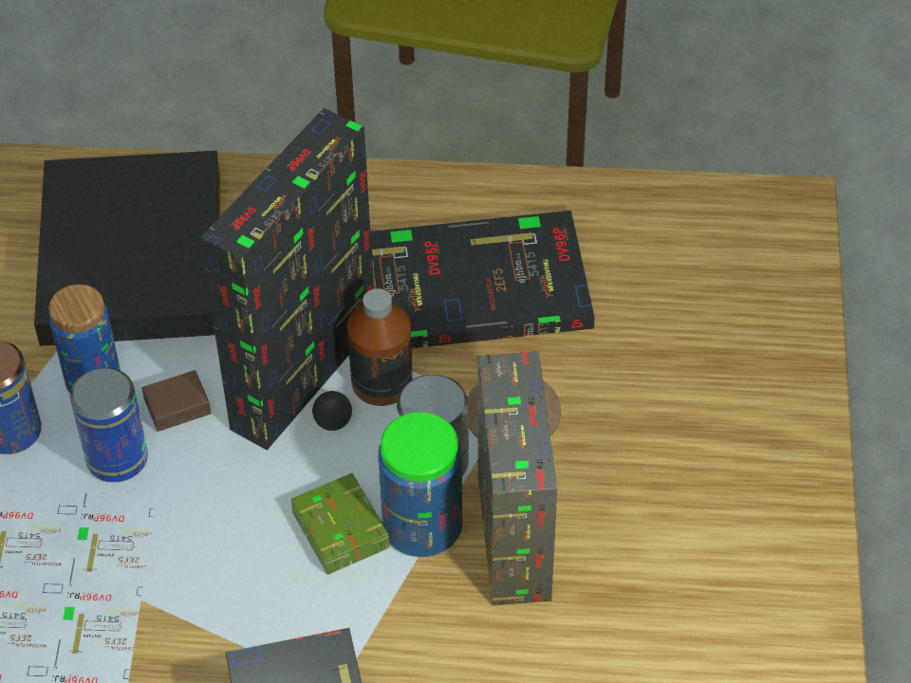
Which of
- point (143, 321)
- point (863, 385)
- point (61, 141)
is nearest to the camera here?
point (143, 321)

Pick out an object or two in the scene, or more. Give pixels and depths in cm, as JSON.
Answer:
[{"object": "box", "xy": [340, 524], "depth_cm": 220.6}, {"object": "bottle", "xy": [379, 349], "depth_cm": 225.6}]

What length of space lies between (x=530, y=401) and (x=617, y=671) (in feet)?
0.941

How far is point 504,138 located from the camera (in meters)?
3.787

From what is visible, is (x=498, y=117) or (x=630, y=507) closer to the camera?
(x=630, y=507)

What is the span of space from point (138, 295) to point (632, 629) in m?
0.668

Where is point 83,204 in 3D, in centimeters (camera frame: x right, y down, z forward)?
(-42.7, -15.7, 246.4)

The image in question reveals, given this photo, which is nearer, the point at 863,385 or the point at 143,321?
the point at 143,321

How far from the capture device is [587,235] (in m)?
2.482

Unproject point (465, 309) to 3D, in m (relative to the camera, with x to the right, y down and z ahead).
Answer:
(0.011, -0.035, 2.390)

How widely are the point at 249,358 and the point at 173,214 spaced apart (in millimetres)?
340

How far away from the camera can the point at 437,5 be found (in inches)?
131.16

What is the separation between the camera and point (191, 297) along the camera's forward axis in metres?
2.378

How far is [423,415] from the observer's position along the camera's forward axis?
2.139 meters

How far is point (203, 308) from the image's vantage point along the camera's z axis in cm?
236.8

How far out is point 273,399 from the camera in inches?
88.76

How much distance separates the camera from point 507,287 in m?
2.409

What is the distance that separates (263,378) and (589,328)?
0.399 metres
